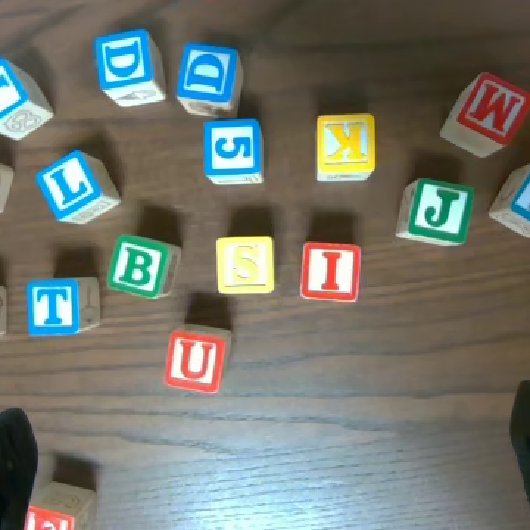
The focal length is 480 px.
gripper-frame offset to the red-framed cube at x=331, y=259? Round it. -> right: 4 cm, down: 3 cm and forward: 16 cm
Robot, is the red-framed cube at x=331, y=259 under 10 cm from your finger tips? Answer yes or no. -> no
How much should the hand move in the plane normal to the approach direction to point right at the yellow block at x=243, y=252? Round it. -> left: 1 cm and down: 3 cm
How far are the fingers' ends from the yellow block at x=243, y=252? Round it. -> approx. 17 cm
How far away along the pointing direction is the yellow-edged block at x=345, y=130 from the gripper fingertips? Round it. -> approx. 19 cm
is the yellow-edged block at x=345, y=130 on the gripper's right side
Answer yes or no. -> yes
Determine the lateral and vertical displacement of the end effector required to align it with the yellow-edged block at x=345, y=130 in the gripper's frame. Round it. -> right: 5 cm and up: 3 cm
